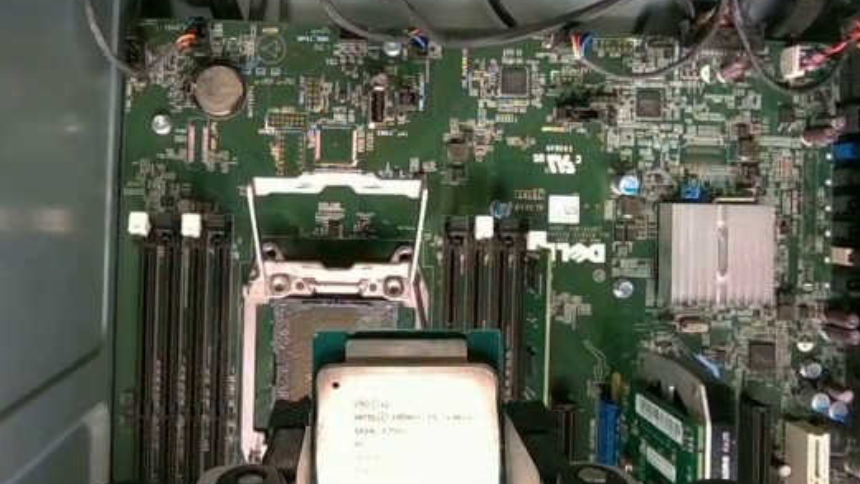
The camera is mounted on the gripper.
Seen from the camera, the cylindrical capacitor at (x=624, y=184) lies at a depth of 267 mm.
